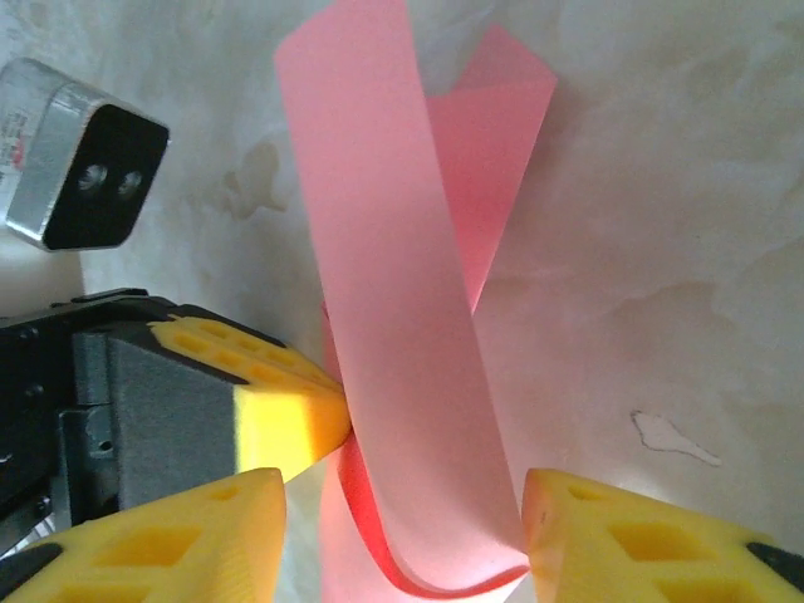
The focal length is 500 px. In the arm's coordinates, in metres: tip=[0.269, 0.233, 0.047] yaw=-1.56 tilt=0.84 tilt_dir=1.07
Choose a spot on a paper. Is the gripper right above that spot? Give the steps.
Paper: at (436, 501)
Going straight down, the gripper lands at: (475, 459)
Offset right in the picture ≈ -0.008 m
Offset up in the picture ≈ -0.012 m
Picture right, in the arm's axes = (cos(yaw), sin(yaw)) = (cos(-1.56), sin(-1.56)) = (0.011, -1.000)
Picture up, in the arm's axes = (-sin(yaw), cos(yaw)) = (1.000, 0.011)
Move = offset right × picture right + offset up × picture up = -0.008 × (0.011, -1.000) + (-0.012) × (1.000, 0.011) = (-0.012, 0.008) m
Target = tip + move = (0.269, 0.233) + (-0.012, 0.008) = (0.257, 0.241) m
Length of the move = √((-0.012)² + 0.008²) = 0.014 m
Lined up (within 0.02 m)? 0.014 < 0.02, so yes
